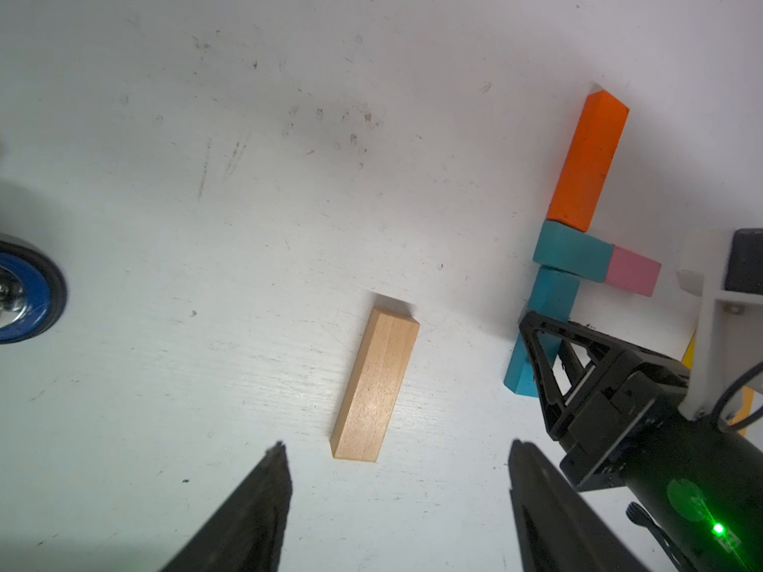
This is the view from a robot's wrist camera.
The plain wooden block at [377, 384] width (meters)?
about 0.032 m
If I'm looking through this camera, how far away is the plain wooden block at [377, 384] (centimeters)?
about 20.9 cm
